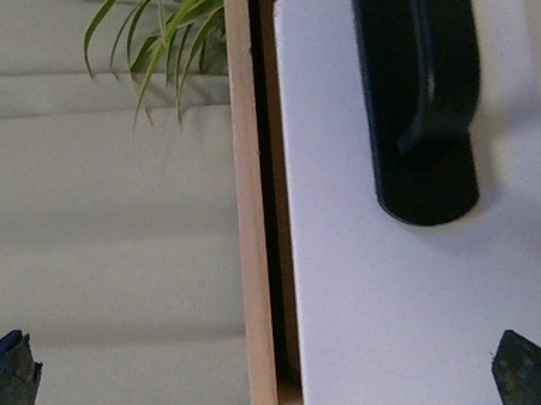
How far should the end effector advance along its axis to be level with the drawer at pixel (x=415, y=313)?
1.9 inches
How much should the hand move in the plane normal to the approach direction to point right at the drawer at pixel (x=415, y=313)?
2.0 inches to the right, then 1.3 inches down
